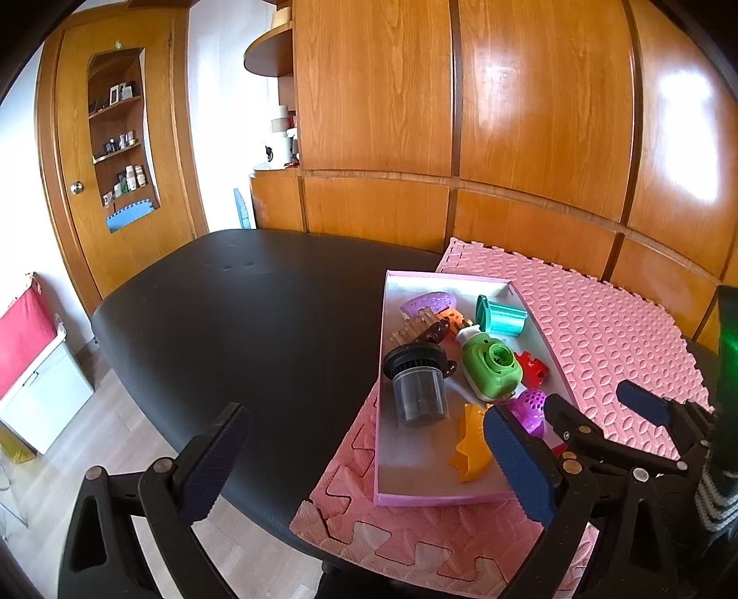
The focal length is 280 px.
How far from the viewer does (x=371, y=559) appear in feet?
0.467

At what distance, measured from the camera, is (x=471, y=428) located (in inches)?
7.92

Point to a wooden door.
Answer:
(119, 175)

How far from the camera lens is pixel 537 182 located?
426 mm

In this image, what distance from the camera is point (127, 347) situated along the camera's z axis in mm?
374

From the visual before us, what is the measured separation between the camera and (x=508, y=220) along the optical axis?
0.501 metres

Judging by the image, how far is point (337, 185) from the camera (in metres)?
0.622

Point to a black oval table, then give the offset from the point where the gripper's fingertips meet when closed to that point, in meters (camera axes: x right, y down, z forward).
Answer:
(239, 332), offset (-0.185, -0.019, 0.254)

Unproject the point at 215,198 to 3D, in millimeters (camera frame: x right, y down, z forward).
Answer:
(-968, -788, 1507)

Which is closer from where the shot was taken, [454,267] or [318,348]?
[318,348]

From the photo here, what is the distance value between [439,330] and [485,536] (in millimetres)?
179

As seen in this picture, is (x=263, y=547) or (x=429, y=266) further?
(x=263, y=547)

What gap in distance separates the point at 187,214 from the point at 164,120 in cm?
68.3

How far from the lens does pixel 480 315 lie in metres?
0.319

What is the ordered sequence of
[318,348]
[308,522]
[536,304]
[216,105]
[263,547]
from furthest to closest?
[216,105] > [263,547] > [536,304] > [318,348] > [308,522]

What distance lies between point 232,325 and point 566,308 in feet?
1.725

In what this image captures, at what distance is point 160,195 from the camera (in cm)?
128.2

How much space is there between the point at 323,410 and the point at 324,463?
61 millimetres

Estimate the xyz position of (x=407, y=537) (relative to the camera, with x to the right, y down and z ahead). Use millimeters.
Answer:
(29, 151, 156)
